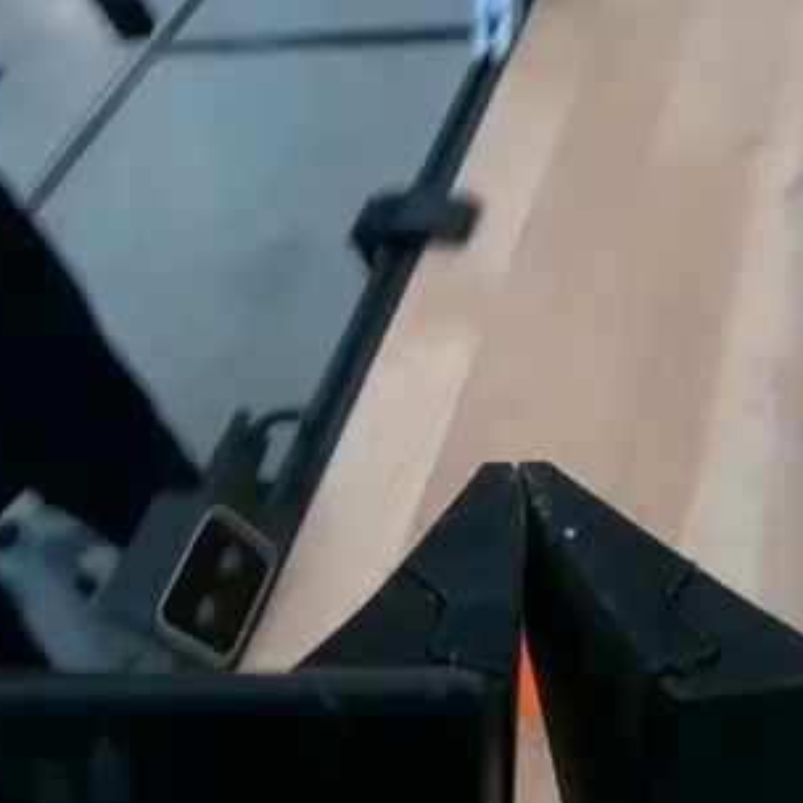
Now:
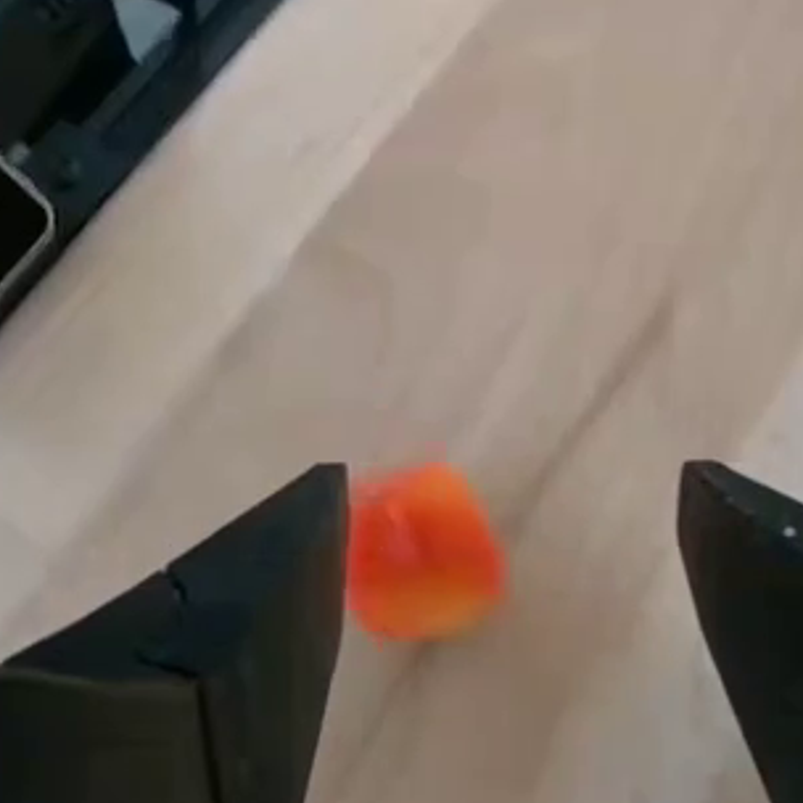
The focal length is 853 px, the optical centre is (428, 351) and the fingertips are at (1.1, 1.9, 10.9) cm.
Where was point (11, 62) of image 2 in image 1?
[237, 478]
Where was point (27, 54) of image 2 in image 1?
[244, 472]
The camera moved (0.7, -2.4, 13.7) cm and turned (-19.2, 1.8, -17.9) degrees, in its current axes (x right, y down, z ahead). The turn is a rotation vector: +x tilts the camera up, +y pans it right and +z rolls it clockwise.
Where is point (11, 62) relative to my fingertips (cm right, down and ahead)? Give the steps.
Match in image 1: (237, 478)
Lens distortion: small
With the camera's turn undone = (237, 478) rotated by (19.2, -1.8, 17.9) degrees = (220, 122)
Parallax in x = 220 - 11 = 209 px
Pixels from centre = 220 - 428 = -208 px
Depth = (focal length * move right - pixels from centre * move ahead) / parallax = (853 * 0.7 - (-208) * 13.7) / 209 = (597.1 - (-2849.6)) / 209 = 3446.7 / 209 = 16.5 cm
Right of the camera = (x - centre x) * depth / focal length = (11 - 428) * 16.5 / 853 = -8.1 cm
Down from the camera = (y - centre y) * depth / focal length = (62 - 351) * 16.5 / 853 = -5.6 cm
Offset = (right, down, depth) - fingertips = (-8.1, -5.6, 16.5) - (1.1, 1.9, 10.9) = (-9.2, -7.5, 5.6) cm
Would closing now pinch that exact spot? no
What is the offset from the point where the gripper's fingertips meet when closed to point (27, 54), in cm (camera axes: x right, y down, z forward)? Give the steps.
Match in image 1: (244, 472)
Lens distortion: small
With the camera's turn undone = (244, 472) rotated by (19.2, -1.8, 17.9) degrees = (228, 118)
Parallax in x = 228 - 27 = 201 px
Pixels from centre = 228 - 428 = -200 px
Depth = (focal length * move right - pixels from centre * move ahead) / parallax = (853 * 0.7 - (-200) * 13.7) / 201 = (597.1 - (-2740)) / 201 = 3337.1 / 201 = 16.6 cm
Right of the camera = (x - centre x) * depth / focal length = (27 - 428) * 16.6 / 853 = -7.8 cm
Down from the camera = (y - centre y) * depth / focal length = (54 - 351) * 16.6 / 853 = -5.8 cm
Offset = (right, down, depth) - fingertips = (-7.8, -5.8, 16.6) - (1.1, 1.9, 10.9) = (-8.9, -7.7, 5.7) cm
Would closing now pinch that exact spot? no
